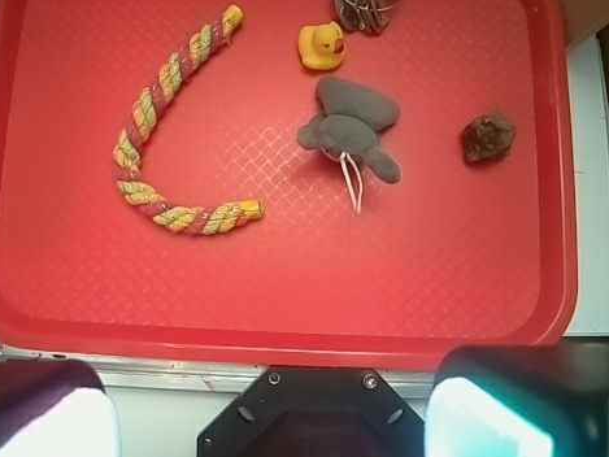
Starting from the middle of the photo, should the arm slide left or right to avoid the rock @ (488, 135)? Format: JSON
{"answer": "left"}
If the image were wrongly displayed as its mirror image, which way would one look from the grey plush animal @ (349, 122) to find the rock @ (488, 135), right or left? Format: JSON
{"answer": "left"}
